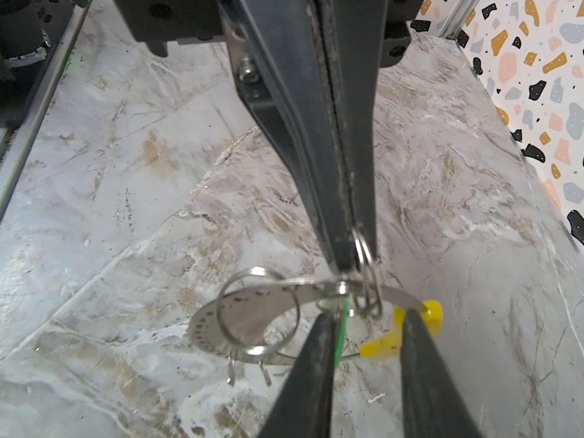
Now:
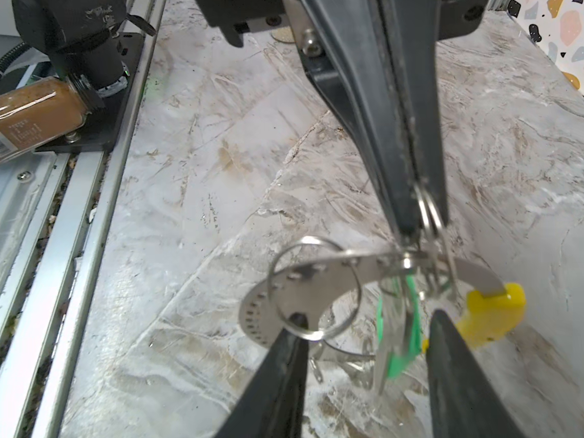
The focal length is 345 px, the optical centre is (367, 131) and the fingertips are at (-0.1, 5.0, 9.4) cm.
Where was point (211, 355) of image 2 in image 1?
[106, 362]
